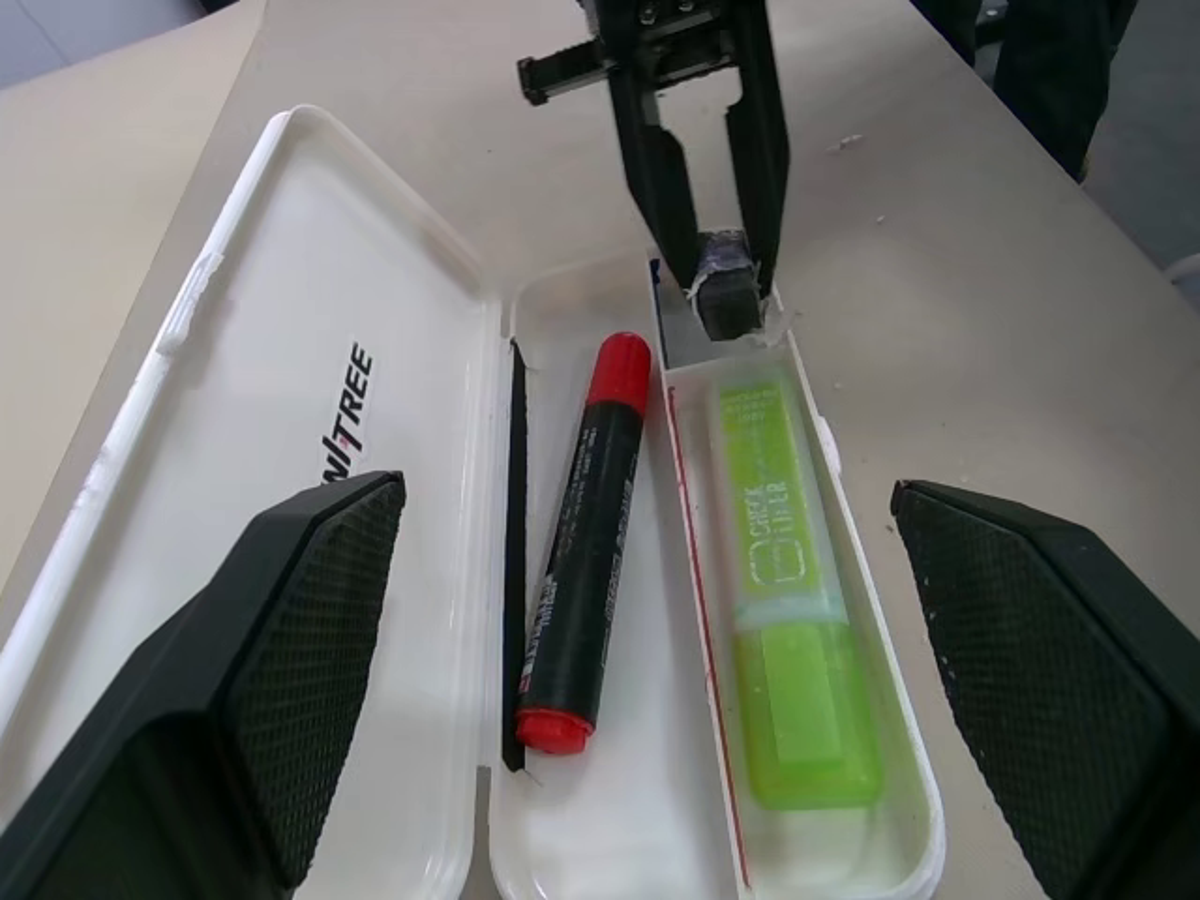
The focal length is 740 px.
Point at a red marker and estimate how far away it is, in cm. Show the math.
Location: (569, 636)
Endpoints: (556, 538), (621, 548)
Span in the image = √((621 - 556)² + (548 - 538)²) = 66 px
Physical span ≈ 1.7 cm
Distance = focal length × physical span / span in the image = 740 × 1.7 / 66 = 19.1 cm
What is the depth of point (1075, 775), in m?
0.066
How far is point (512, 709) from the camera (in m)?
0.180
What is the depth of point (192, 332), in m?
0.148
